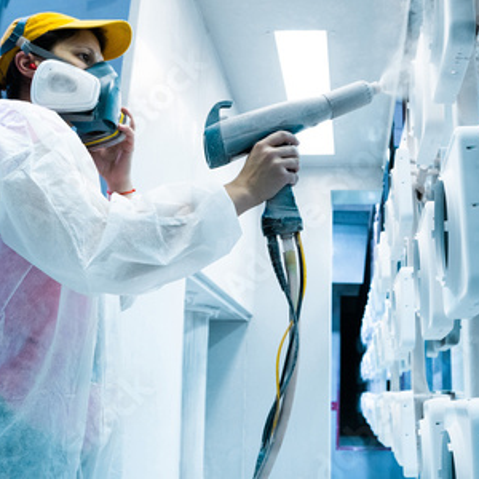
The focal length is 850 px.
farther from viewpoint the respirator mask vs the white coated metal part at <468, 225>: The respirator mask
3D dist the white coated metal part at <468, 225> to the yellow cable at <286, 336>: 0.44 metres
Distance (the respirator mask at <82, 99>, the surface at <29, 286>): 0.42 metres
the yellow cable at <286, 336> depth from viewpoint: 1.63 metres
